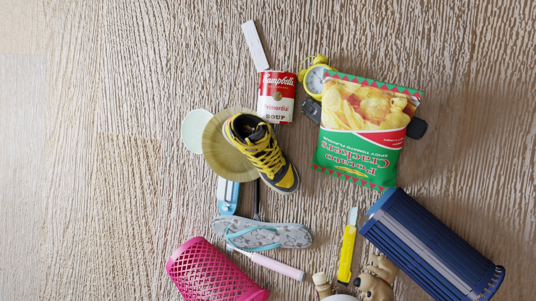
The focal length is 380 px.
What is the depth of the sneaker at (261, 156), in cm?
87.3
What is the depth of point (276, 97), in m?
0.857
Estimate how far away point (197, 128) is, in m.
0.970
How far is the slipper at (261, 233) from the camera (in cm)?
94.8
